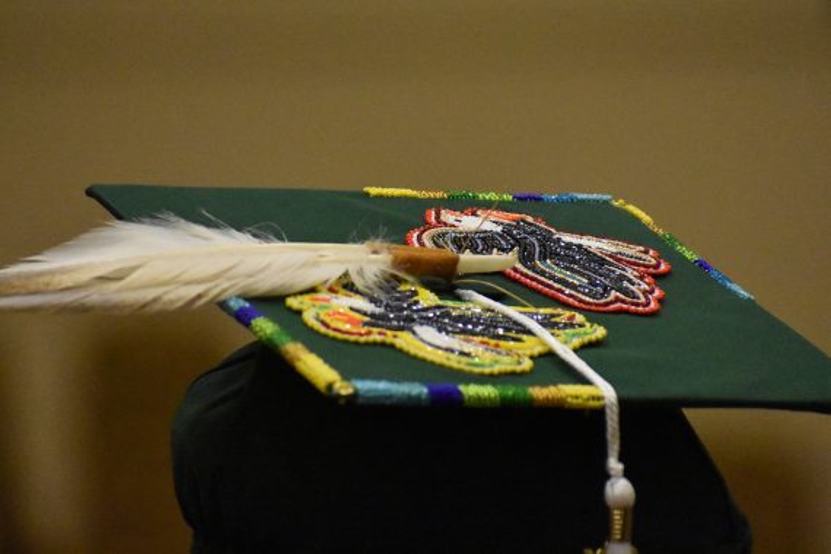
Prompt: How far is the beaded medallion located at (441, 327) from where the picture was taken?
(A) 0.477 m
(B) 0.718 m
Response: (B) 0.718 m

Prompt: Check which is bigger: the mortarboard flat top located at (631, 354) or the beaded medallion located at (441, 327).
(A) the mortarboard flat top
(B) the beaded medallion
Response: (A) the mortarboard flat top

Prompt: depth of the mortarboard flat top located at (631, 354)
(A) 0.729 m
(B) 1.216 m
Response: (A) 0.729 m

